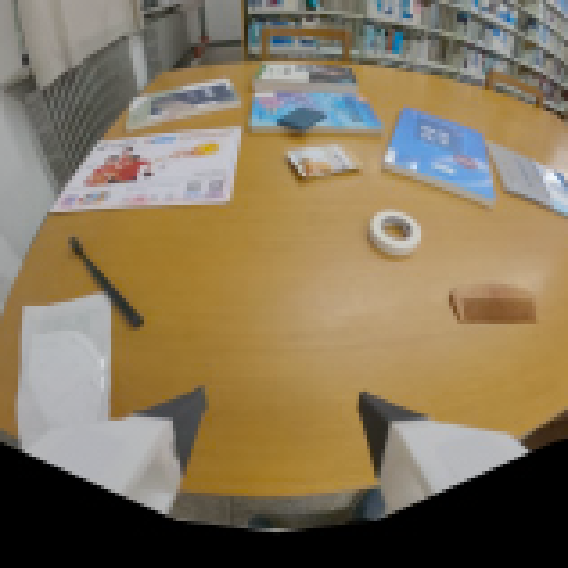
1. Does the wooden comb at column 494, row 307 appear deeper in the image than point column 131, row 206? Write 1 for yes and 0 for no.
0
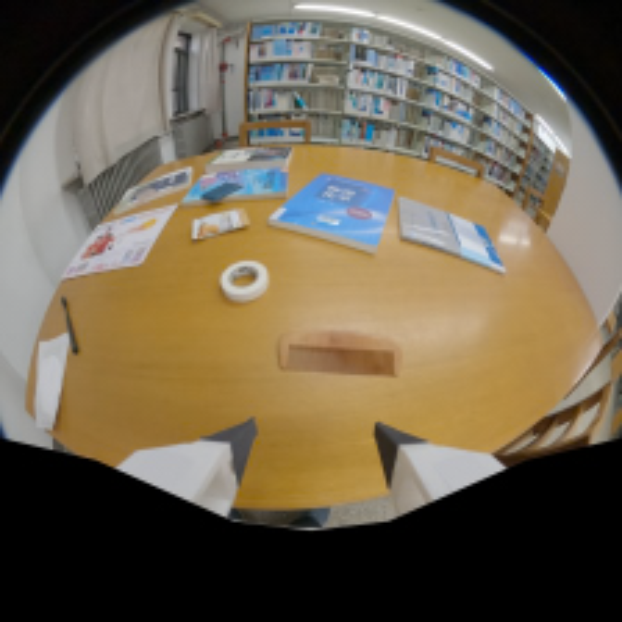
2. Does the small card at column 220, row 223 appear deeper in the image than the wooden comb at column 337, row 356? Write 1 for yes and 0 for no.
1
